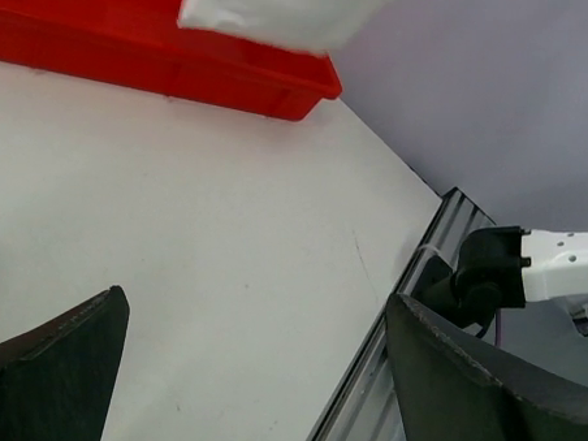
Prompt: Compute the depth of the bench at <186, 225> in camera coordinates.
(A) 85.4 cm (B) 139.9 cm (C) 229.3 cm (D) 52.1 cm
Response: (D) 52.1 cm

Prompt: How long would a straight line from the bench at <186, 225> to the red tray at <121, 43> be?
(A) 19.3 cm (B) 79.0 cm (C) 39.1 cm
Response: (A) 19.3 cm

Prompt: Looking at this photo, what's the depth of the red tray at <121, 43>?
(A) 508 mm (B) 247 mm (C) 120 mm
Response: (A) 508 mm

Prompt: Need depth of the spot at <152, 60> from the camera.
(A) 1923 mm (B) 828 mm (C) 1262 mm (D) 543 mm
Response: (D) 543 mm

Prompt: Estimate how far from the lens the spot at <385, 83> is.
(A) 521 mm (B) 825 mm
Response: (B) 825 mm

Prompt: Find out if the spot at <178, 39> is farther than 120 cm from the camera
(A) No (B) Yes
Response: (A) No

